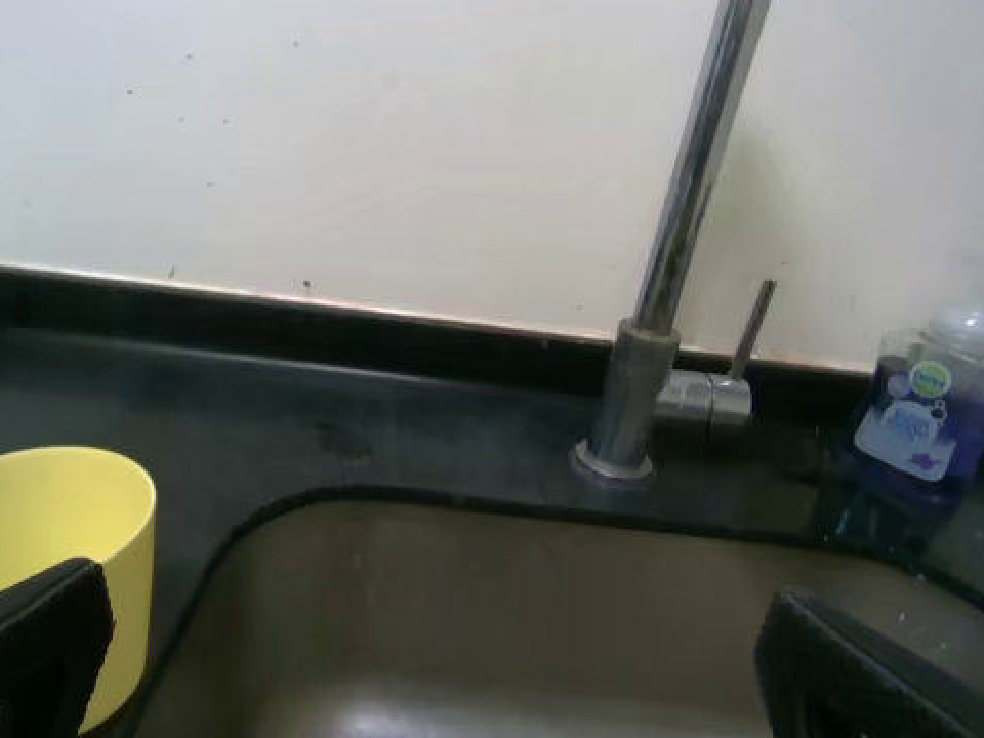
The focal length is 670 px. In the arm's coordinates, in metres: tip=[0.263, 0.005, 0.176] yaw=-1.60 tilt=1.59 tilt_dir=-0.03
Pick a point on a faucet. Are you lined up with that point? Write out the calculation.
Faucet: at (652, 390)
Spot straight below the gripper: below the image
Gap right in the image ≈ 0.135 m
Gap up in the image ≈ 0.280 m
Image right, in the arm's axes = (cos(yaw), sin(yaw)) = (cos(-1.60), sin(-1.60)) = (-0.029, -1.000)
Image up, in the arm's axes = (-sin(yaw), cos(yaw)) = (1.000, -0.029)
Move = gap right × image right + gap up × image up = 0.135 × (-0.029, -1.000) + 0.280 × (1.000, -0.029) = (0.276, -0.143) m
New position = tip + move = (0.263, 0.005) + (0.276, -0.143) = (0.539, -0.138) m
Length of the move = √(0.276² + (-0.143)²) = 0.311 m
Lined up (within 0.02 m)? 0.311 ≥ 0.02, so no
